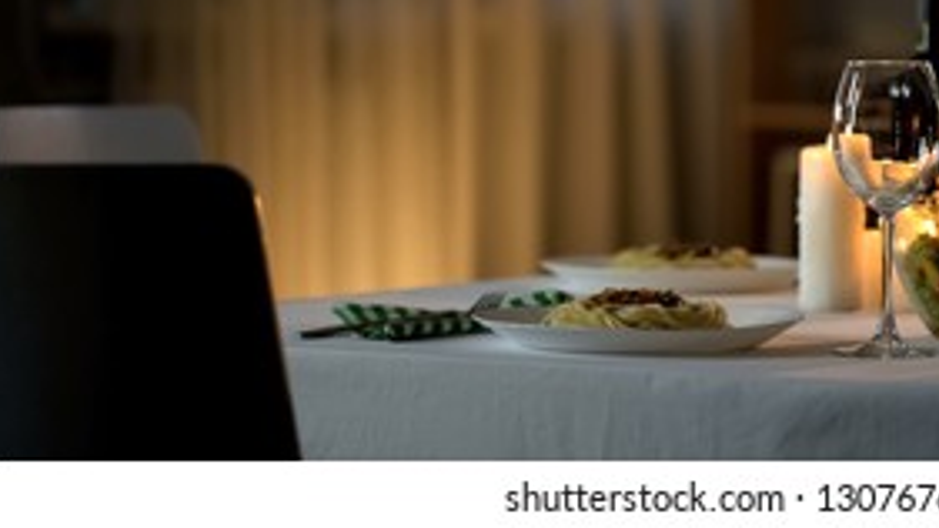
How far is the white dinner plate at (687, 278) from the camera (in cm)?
278.7
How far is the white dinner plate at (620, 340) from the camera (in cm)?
220.7
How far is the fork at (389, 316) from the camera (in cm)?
236.3
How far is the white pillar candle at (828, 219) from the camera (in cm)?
260.9
